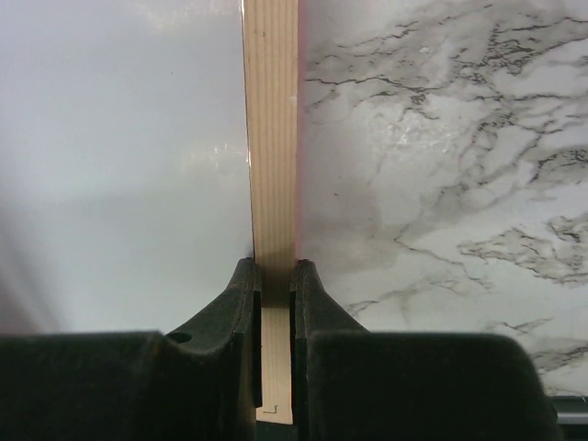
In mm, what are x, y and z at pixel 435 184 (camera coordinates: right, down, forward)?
(62, -17, 162)

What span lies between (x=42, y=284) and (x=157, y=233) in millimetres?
82

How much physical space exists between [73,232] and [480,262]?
20.9 cm

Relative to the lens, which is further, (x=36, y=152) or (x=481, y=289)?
(x=481, y=289)

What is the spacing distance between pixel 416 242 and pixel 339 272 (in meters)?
0.042

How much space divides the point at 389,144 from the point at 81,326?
0.674ft

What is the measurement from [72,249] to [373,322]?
0.169 metres

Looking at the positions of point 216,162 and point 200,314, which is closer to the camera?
point 200,314

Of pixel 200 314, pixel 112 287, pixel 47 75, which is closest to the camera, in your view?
pixel 200 314

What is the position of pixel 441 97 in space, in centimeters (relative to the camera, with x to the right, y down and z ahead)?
(5.8, -5.0, 14.4)

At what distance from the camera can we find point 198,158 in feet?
0.532

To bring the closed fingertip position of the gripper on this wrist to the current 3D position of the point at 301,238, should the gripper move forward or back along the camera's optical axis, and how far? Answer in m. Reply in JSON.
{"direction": "forward", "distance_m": 0.030}

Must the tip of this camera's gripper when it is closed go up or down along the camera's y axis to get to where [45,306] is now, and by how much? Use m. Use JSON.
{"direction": "down", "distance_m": 0.030}

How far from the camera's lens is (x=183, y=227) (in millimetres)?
180

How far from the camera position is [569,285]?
18.5 cm

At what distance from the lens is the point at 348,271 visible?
0.188m

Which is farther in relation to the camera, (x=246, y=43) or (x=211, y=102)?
(x=211, y=102)

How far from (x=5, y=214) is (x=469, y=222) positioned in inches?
9.08

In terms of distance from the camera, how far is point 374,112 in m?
0.149

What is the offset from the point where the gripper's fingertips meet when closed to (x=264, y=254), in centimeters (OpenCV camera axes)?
(-0.6, -0.8, -1.7)

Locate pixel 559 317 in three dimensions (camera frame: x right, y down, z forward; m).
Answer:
(0.144, 0.052, 0.195)

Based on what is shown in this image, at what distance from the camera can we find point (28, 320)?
0.711 feet

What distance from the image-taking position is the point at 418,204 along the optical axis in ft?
0.550

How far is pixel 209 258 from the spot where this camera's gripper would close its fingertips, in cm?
5.5

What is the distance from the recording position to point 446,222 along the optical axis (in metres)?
0.171

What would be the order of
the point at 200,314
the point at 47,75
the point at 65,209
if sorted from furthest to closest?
the point at 65,209, the point at 47,75, the point at 200,314

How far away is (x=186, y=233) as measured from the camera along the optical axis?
0.595 ft
